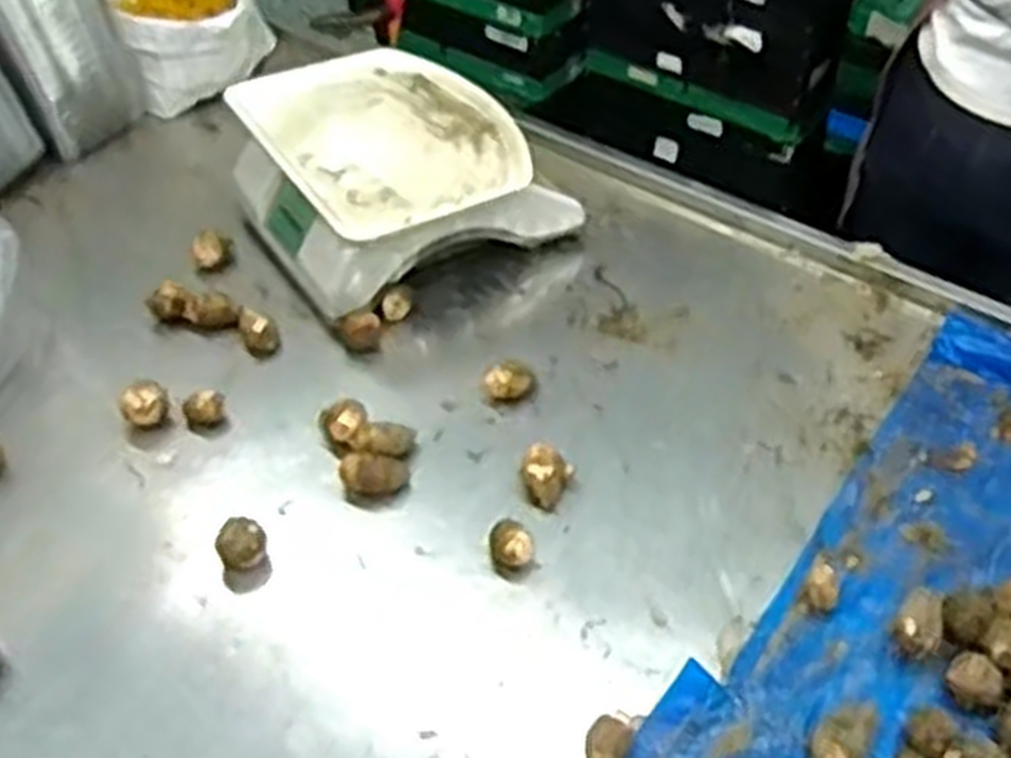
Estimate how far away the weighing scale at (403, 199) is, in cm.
116.0
